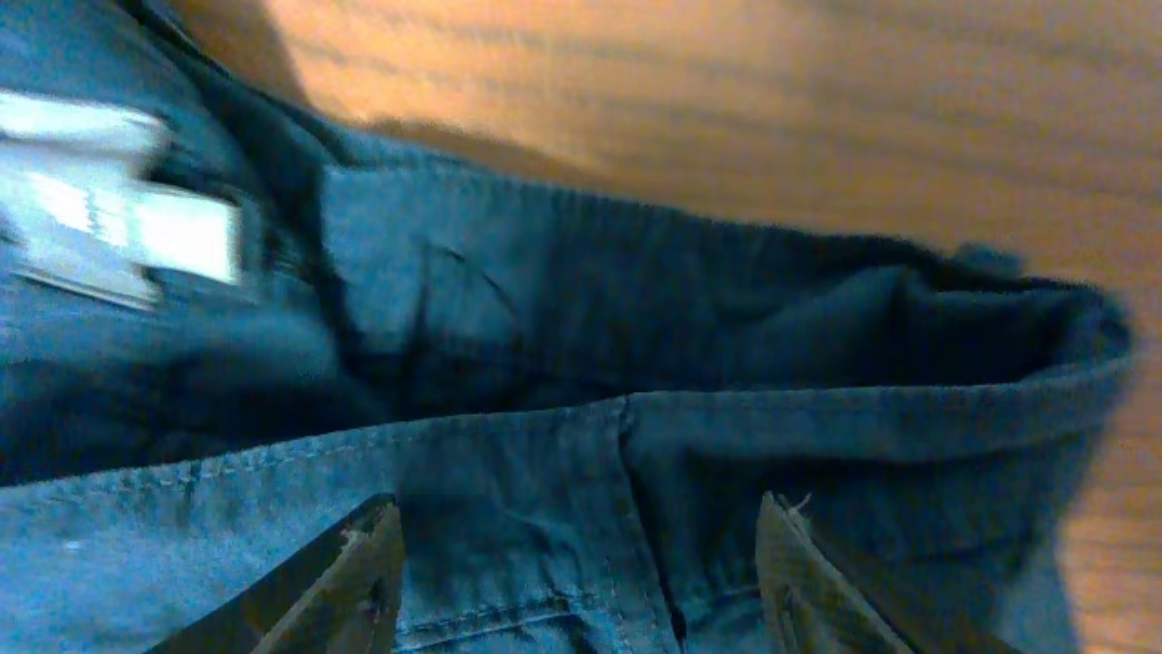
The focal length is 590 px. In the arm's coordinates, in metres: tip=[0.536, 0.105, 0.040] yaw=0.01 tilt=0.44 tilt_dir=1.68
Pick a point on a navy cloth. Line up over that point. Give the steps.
Navy cloth: pixel (571, 364)
Where the gripper would land: (582, 488)
Error right in the image ≈ -0.003 m
Error up in the image ≈ 0.026 m
Image right, in the arm's axes = (cos(yaw), sin(yaw)) = (cos(0.01), sin(0.01)) = (1.000, 0.010)
Image up, in the arm's axes = (-sin(yaw), cos(yaw)) = (-0.010, 1.000)
Move = error right · image right + error up · image up = -0.003 · (1.000, 0.010) + 0.026 · (-0.010, 1.000) = (-0.003, 0.026) m
Goal = tip + move = (0.536, 0.105) + (-0.003, 0.026) = (0.533, 0.131) m
Length of the move = √((-0.003)² + 0.026²) = 0.026 m
Lined up before moving (within 0.02 m)? 0.026 ≥ 0.02, so no
